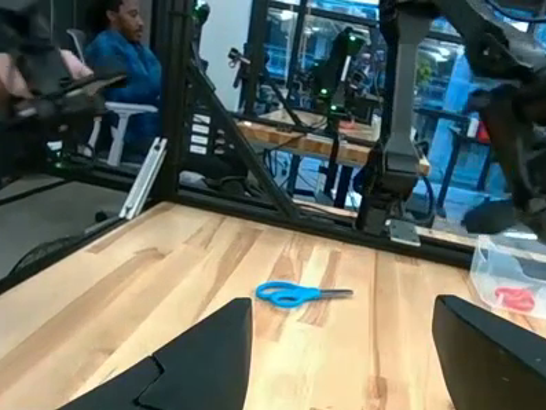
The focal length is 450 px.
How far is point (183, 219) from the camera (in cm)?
71.3
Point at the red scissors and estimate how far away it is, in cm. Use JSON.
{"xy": [516, 297], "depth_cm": 61.8}
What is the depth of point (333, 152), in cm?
163.3
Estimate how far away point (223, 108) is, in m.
0.714
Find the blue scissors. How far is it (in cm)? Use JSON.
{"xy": [284, 295], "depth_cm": 53.8}
